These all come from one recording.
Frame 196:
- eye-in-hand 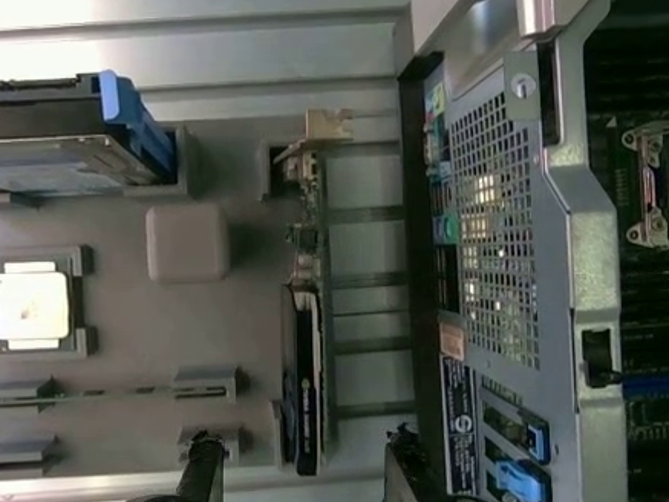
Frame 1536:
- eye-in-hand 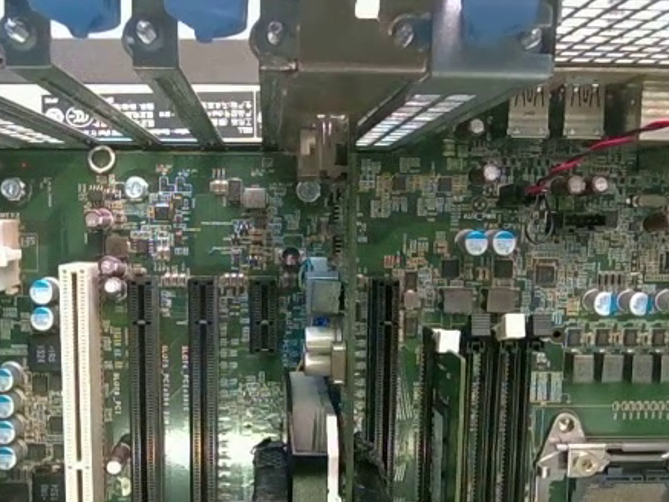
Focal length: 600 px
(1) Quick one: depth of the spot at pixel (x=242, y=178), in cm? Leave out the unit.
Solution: 20
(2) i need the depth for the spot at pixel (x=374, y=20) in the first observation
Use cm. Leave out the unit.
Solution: 37
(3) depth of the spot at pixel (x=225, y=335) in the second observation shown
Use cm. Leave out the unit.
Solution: 21
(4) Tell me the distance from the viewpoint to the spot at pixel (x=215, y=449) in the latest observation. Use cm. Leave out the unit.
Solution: 21
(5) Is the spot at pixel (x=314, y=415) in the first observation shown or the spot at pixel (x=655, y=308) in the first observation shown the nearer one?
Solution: spot at pixel (x=314, y=415) in the first observation shown
